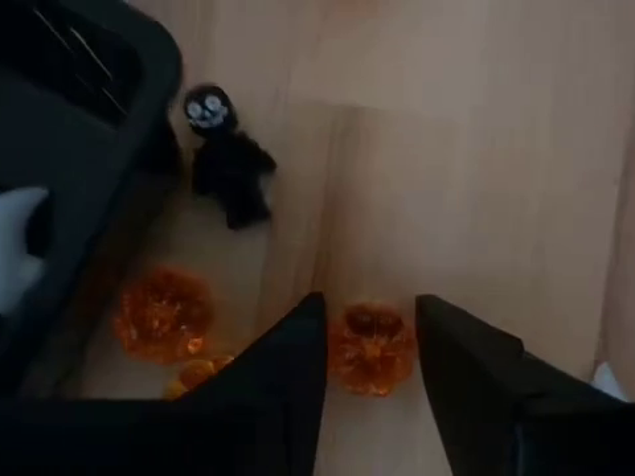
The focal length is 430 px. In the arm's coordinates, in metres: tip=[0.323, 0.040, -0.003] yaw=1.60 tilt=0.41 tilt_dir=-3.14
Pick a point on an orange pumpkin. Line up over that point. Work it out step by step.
Orange pumpkin: at (371, 351)
Where the gripper would land: (381, 315)
Gap right in the picture ~ -0.003 m
Gap up in the picture ~ -0.009 m
Picture right, in the arm's axes = (cos(yaw), sin(yaw)) = (cos(1.60), sin(1.60)) = (-0.029, 1.000)
Picture up, in the arm's axes = (-sin(yaw), cos(yaw)) = (-1.000, -0.029)
Move = gap right * picture right + gap up * picture up = -0.003 * (-0.029, 1.000) + (-0.009) * (-1.000, -0.029) = (0.009, -0.003) m
New position = tip + move = (0.323, 0.040) + (0.009, -0.003) = (0.332, 0.037) m
Distance to move = sqrt(0.009**2 + (-0.003)**2) = 0.009 m
Already lined up (within 0.02 m)? 0.009 < 0.02, so yes
